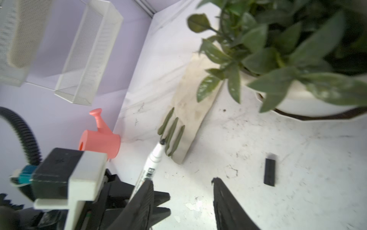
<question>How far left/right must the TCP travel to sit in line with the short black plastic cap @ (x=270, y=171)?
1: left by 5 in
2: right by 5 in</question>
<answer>2</answer>
